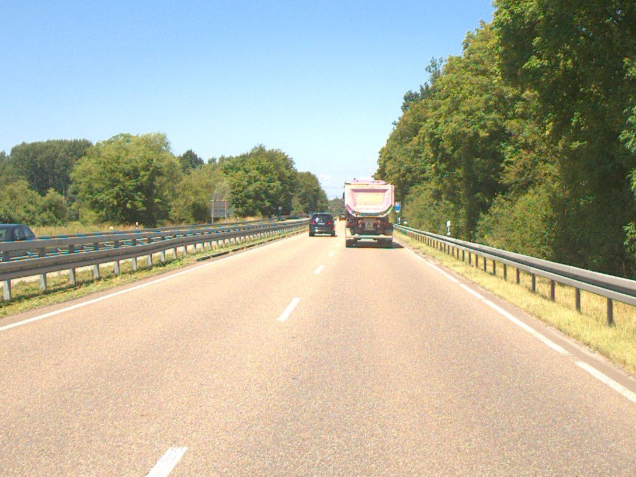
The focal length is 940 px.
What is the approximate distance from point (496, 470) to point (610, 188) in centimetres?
1963

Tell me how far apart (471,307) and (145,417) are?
9.72 m

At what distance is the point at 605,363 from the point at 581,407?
103 inches

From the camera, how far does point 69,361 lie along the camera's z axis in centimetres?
1035

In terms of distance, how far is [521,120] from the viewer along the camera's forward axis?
45992mm

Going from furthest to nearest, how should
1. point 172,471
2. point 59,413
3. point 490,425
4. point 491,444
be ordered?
point 59,413
point 490,425
point 491,444
point 172,471

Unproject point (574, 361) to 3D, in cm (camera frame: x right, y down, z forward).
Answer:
(284, 130, 1034)

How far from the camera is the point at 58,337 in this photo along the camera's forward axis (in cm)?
1248

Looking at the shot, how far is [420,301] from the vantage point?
17.6 metres

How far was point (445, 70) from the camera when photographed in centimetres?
5152

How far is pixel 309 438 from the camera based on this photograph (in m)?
6.67

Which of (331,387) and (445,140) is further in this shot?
(445,140)

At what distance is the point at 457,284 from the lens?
2205 centimetres

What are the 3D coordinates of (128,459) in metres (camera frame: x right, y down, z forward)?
(-1.20, 1.35, 6.16)

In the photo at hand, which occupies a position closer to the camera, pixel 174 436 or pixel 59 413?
pixel 174 436

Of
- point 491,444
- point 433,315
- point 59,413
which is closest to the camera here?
point 491,444

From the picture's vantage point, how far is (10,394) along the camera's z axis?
27.7 ft

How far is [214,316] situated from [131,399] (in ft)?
22.6

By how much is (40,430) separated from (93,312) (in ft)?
28.3

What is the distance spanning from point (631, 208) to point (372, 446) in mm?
18345

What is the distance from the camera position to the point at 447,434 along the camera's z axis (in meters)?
6.83

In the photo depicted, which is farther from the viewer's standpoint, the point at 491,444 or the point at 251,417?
the point at 251,417

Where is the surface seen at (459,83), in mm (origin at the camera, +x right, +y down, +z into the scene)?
(7582, -7927, 50099)
